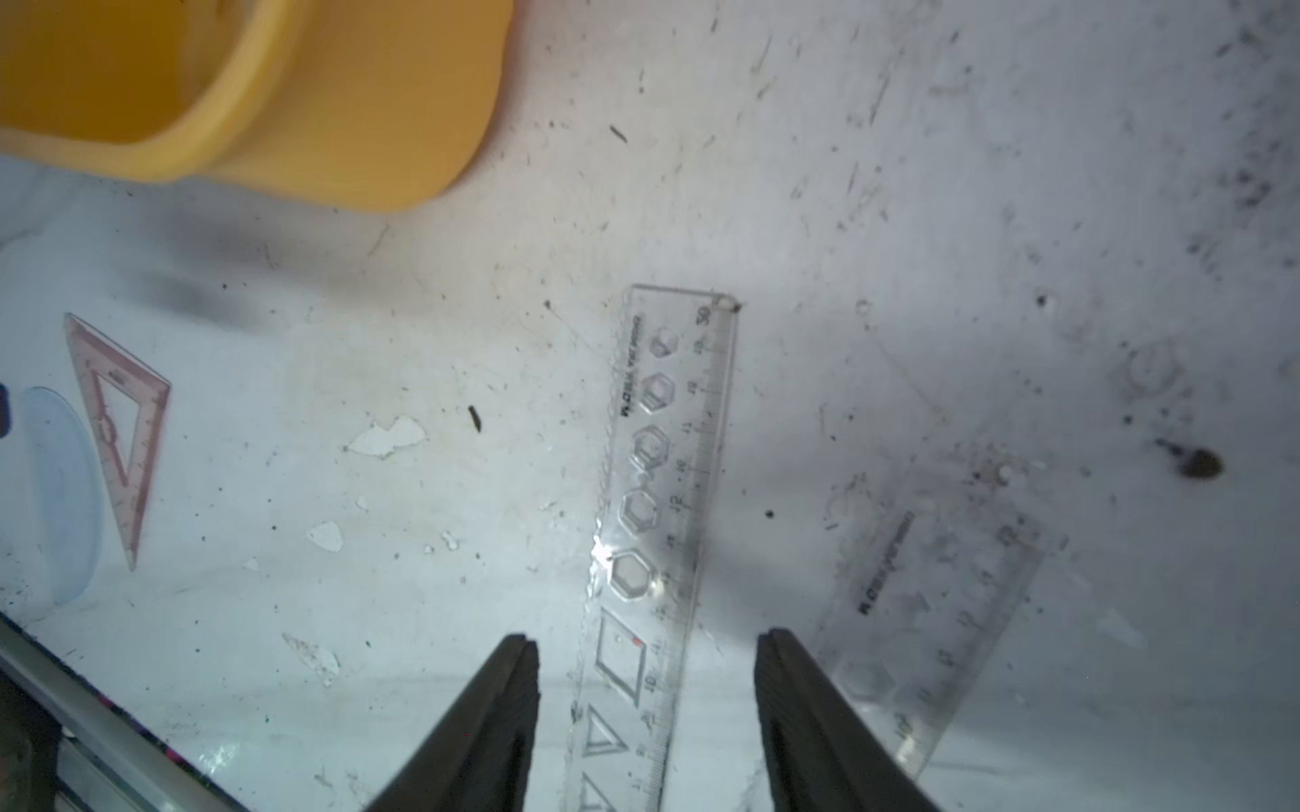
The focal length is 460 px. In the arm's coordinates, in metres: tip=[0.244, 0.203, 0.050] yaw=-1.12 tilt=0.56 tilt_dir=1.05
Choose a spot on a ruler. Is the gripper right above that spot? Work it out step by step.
Ruler: at (679, 325)
Where the gripper would land: (686, 592)
Offset right in the image ≈ -0.002 m
Offset up in the image ≈ 0.069 m
Image right, in the arm's axes = (cos(yaw), sin(yaw)) = (cos(-1.12), sin(-1.12)) = (0.436, -0.900)
Image up, in the arm's axes = (-sin(yaw), cos(yaw)) = (0.900, 0.436)
Move = offset right × image right + offset up × image up = -0.002 × (0.436, -0.900) + 0.069 × (0.900, 0.436) = (0.061, 0.032) m
Goal = tip + move = (0.244, 0.203) + (0.061, 0.032) = (0.305, 0.235) m
Distance to move = √(0.061² + 0.032²) = 0.069 m
Lined up (within 0.02 m)? 0.069 ≥ 0.02, so no
